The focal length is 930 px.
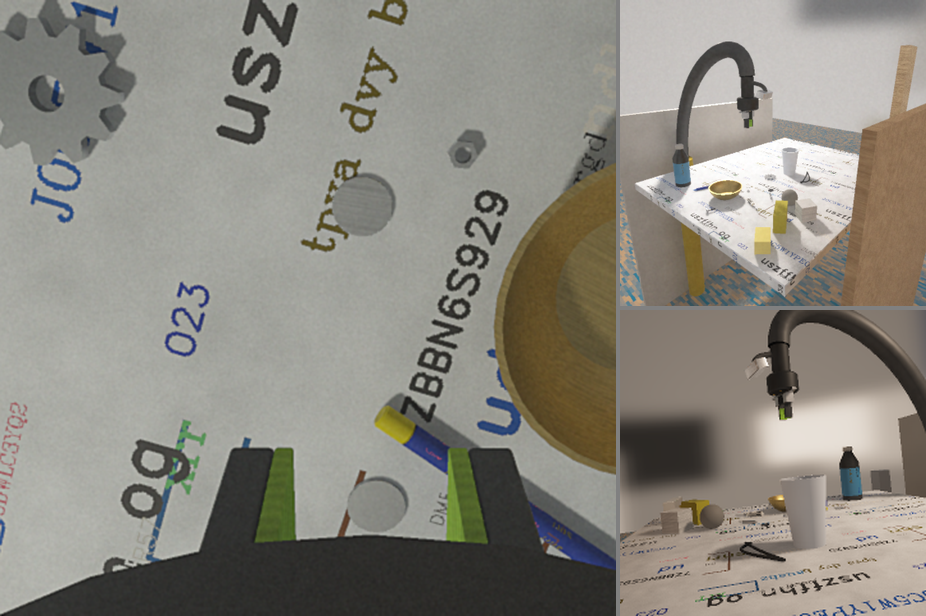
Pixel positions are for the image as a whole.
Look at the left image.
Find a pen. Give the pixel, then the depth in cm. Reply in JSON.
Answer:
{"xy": [438, 460], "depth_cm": 36.9}

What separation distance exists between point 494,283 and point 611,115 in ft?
0.247

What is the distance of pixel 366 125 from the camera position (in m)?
0.342

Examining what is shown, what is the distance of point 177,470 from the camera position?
389 millimetres

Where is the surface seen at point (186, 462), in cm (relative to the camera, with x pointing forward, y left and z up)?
(38.8, 5.0, -6.4)

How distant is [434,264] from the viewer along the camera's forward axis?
14.01 inches

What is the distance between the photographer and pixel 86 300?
0.369m

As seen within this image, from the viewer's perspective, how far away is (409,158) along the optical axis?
1.130 feet

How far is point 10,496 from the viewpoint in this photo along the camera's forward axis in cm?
39.8

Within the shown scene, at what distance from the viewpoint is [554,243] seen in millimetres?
338

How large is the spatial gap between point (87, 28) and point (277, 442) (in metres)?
0.176

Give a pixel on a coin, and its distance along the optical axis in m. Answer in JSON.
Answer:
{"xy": [362, 205], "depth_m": 0.349}

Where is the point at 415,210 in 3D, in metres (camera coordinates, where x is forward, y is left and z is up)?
(0.350, -0.041, 0.037)

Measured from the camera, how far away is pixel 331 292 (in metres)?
0.362

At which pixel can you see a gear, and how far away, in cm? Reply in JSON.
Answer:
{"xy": [23, 101], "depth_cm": 33.9}

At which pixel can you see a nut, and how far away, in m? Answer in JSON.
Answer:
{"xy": [469, 161], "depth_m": 0.338}
